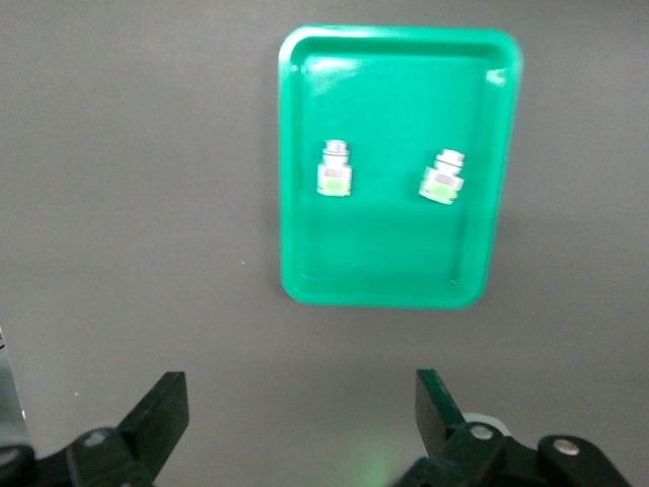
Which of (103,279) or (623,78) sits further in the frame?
(103,279)

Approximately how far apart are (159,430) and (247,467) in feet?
2.06

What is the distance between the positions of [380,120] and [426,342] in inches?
12.56

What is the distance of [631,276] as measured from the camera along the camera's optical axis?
532 mm

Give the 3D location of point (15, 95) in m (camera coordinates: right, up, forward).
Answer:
(-0.381, 0.185, 0.477)

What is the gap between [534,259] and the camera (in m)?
0.53

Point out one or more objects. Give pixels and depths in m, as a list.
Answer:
- green tray (384, 255): 0.530 m

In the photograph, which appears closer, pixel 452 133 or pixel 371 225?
pixel 452 133

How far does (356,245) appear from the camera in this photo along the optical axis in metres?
0.53

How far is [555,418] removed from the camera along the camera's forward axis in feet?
2.01

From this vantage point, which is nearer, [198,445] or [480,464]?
[480,464]

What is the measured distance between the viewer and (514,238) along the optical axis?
0.52m

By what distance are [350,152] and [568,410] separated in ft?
1.71

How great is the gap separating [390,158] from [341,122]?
7.6cm

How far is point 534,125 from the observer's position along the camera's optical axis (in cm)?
47.3

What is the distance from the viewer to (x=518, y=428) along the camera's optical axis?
0.62 m

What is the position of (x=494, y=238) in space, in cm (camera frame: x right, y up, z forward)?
(22.1, 1.2, 52.0)

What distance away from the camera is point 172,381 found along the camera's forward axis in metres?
0.14
